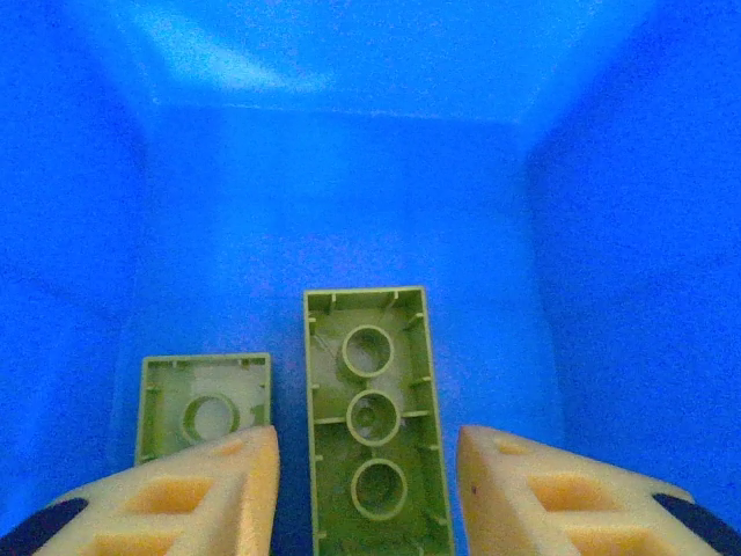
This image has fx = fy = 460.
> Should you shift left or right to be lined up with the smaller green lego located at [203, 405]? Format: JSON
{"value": "left"}
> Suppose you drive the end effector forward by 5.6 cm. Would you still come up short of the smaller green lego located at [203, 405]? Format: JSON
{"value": false}
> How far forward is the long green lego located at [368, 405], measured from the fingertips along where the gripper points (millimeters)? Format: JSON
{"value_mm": 22}
